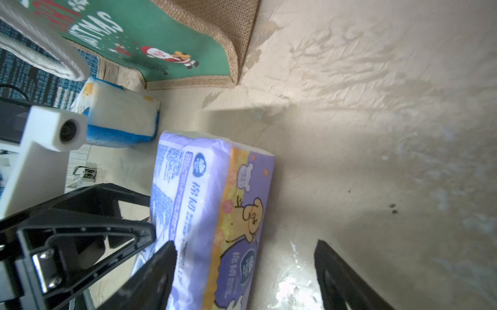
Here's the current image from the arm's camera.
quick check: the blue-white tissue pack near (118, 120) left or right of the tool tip left
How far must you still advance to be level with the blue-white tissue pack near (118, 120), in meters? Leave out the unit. 0.172
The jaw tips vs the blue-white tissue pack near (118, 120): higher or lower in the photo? lower
